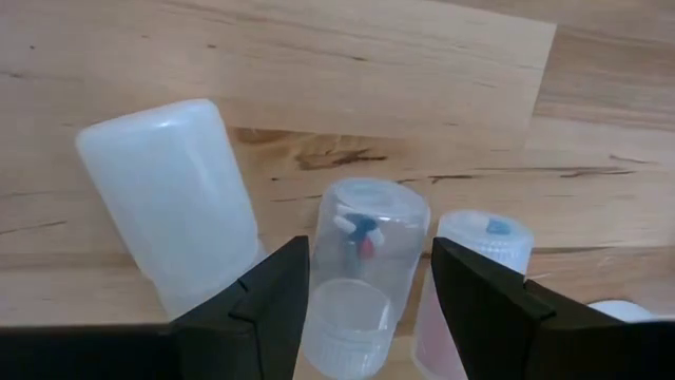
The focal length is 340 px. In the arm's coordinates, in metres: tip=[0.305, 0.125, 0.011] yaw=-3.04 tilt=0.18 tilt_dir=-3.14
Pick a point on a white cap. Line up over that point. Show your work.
White cap: at (490, 233)
Going straight down, the gripper lands at: (373, 242)
Gap right in the image ≈ 0.044 m
Gap up in the image ≈ -0.001 m
Image right, in the arm's axes = (cos(yaw), sin(yaw)) = (cos(-3.04), sin(-3.04)) = (-0.995, -0.101)
Image up, in the arm's axes = (-sin(yaw), cos(yaw)) = (0.101, -0.995)
Move = gap right × image right + gap up × image up = 0.044 × (-0.995, -0.101) + (-0.001) × (0.101, -0.995) = (-0.044, -0.003) m
Goal = tip + move = (0.305, 0.125) + (-0.044, -0.003) = (0.261, 0.122) m
Length of the move = √((-0.044)² + (-0.003)²) = 0.044 m
Lined up to begin with (within 0.02 m)? 0.044 ≥ 0.02, so no
